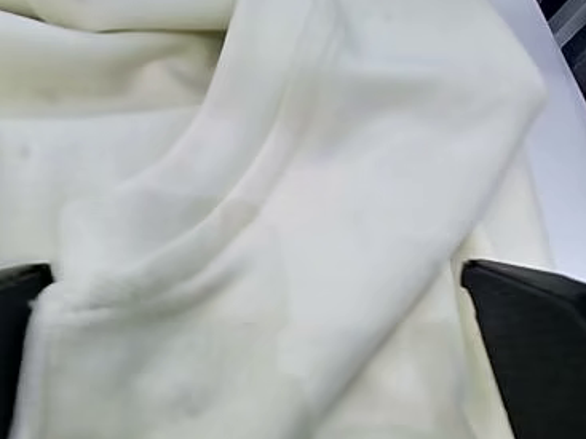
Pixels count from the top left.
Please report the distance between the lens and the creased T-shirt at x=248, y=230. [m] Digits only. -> 0.098
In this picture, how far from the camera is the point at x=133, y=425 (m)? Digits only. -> 0.076
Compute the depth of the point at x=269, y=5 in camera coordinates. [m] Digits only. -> 0.127
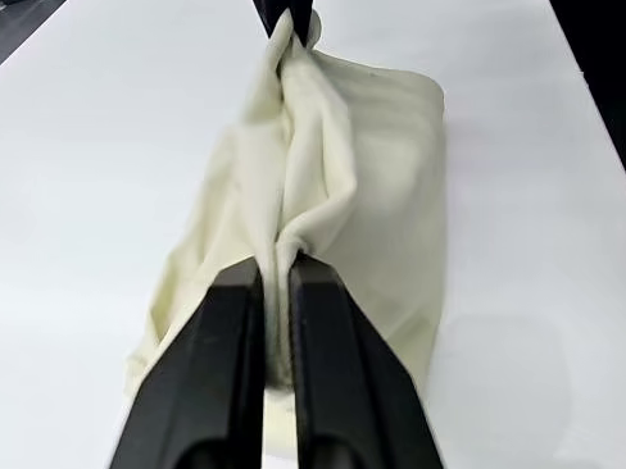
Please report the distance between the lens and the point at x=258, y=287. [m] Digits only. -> 0.078
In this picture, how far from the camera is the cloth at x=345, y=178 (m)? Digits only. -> 0.114
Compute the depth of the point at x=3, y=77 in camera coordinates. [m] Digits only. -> 0.547
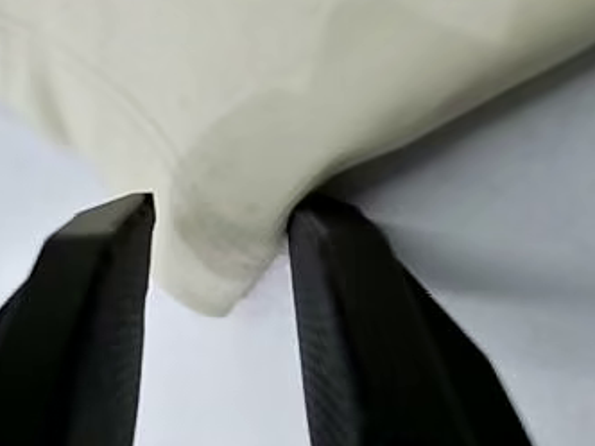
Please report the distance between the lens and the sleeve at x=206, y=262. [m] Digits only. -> 0.099
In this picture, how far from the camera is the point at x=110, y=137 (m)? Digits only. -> 0.107
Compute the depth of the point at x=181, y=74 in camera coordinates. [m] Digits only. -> 0.094
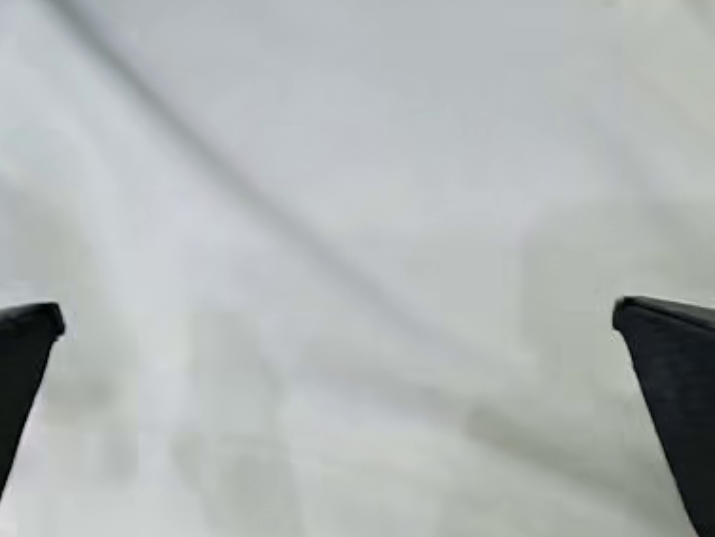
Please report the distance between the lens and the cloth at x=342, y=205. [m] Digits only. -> 0.181
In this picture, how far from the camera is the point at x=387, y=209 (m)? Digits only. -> 0.178
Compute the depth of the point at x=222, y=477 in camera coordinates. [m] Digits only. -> 0.158
